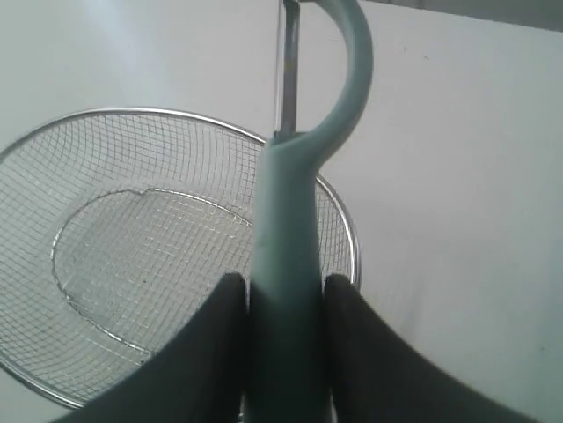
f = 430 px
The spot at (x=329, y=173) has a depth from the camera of 38.0 centimeters.
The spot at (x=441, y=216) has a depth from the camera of 34.6 centimeters.
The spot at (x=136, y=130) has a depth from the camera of 37.3 centimeters.
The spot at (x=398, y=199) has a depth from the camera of 35.8 centimeters.
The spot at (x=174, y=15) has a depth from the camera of 52.6 centimeters.
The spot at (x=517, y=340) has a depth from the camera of 29.3 centimeters.
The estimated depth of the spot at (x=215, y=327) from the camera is 8.9 centimeters.
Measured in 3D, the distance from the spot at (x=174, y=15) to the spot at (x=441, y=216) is 38.9 centimeters.
